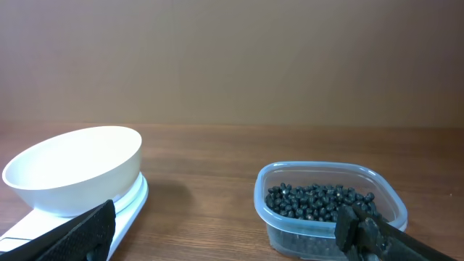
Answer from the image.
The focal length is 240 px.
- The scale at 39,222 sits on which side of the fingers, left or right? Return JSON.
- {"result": "left"}
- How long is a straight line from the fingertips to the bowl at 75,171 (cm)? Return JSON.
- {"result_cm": 38.2}
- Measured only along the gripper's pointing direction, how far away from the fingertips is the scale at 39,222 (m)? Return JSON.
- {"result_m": 0.162}
